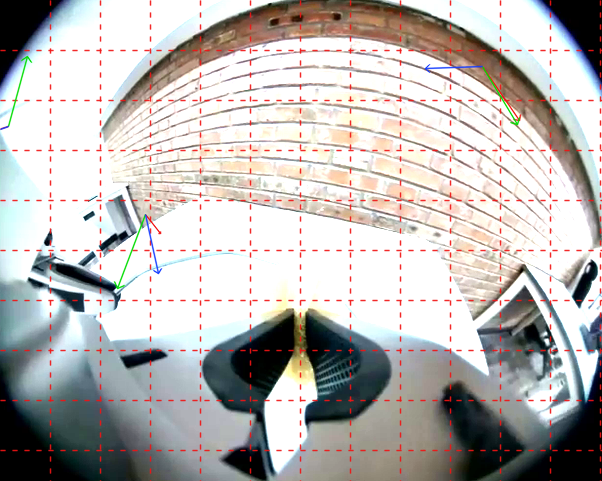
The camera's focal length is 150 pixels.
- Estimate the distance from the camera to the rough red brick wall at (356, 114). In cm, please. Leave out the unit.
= 32.4
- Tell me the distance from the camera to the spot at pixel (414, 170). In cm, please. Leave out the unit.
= 35.7
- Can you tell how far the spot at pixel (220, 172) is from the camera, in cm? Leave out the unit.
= 54.3
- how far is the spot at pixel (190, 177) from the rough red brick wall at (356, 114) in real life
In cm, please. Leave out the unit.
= 76.2
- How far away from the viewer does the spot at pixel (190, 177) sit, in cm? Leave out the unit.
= 59.8
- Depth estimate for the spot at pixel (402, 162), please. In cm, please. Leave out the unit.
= 35.8
